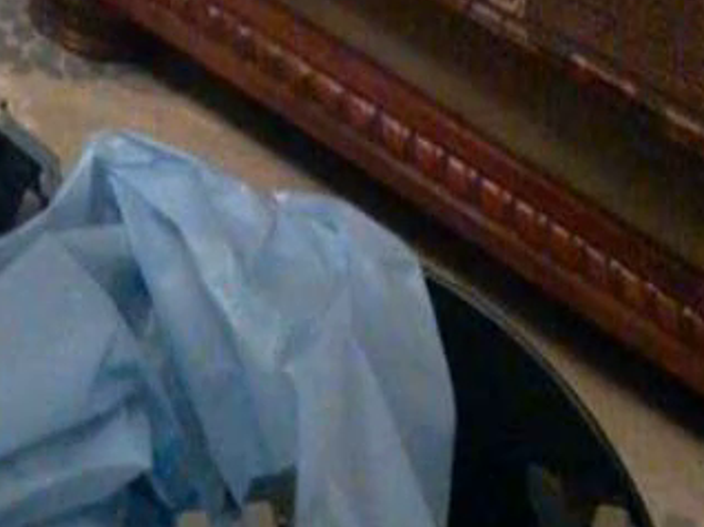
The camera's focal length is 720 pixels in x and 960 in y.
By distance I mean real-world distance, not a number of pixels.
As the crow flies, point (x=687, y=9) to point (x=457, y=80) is 0.24 meters.
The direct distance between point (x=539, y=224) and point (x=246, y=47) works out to 0.36 meters.
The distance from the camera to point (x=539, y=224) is 0.75 meters.
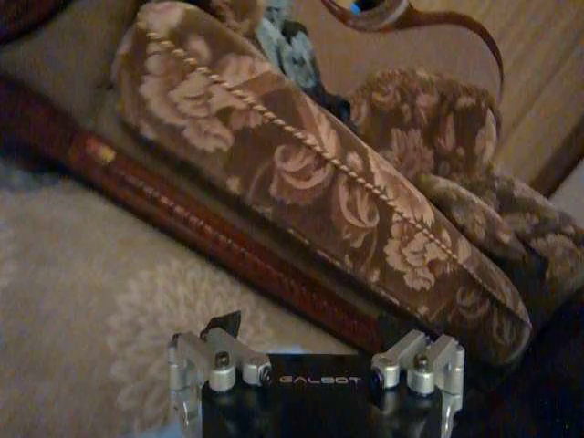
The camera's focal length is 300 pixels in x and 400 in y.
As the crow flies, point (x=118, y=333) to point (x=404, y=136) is 1.20 meters.
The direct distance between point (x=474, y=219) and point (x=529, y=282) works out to 0.27 meters.
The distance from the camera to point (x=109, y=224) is 0.77 meters.
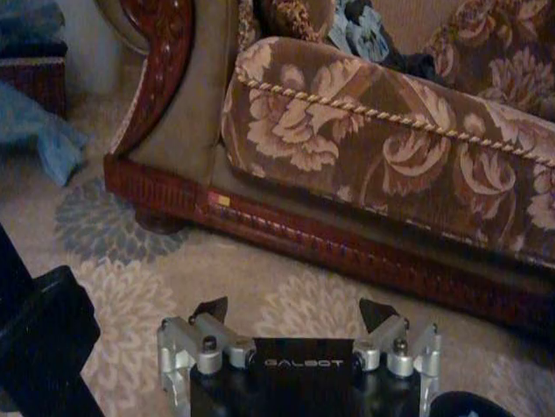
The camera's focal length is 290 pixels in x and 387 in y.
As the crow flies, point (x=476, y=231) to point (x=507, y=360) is 0.44 meters.
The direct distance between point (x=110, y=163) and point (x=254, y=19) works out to 0.45 meters.
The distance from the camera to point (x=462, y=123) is 0.58 meters.
